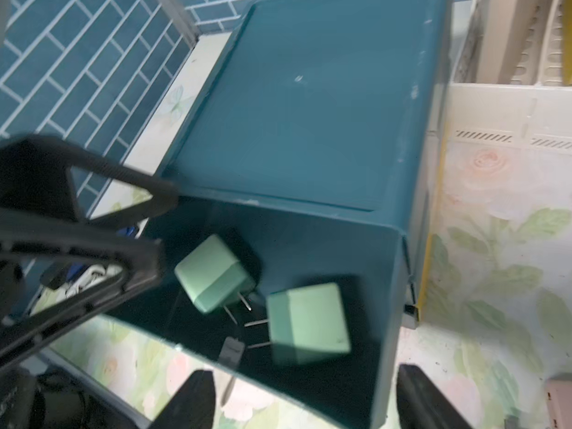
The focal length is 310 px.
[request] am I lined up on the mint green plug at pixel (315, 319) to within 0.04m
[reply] No.
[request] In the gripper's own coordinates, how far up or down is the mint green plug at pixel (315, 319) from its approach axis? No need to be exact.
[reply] 0.06m down.
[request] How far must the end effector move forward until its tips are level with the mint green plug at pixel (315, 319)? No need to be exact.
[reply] 0.07m.
